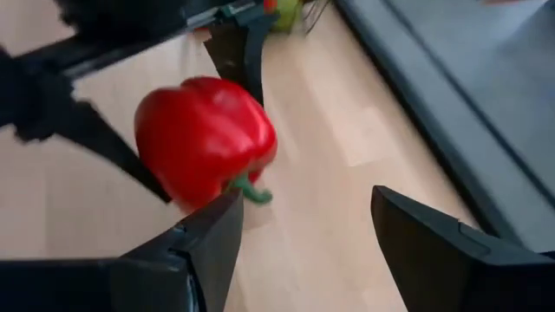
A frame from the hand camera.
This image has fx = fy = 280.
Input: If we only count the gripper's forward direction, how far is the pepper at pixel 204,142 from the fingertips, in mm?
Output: Looks like 35 mm.
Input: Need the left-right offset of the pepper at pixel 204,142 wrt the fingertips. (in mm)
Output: Roughly 45 mm left for the pepper at pixel 204,142.
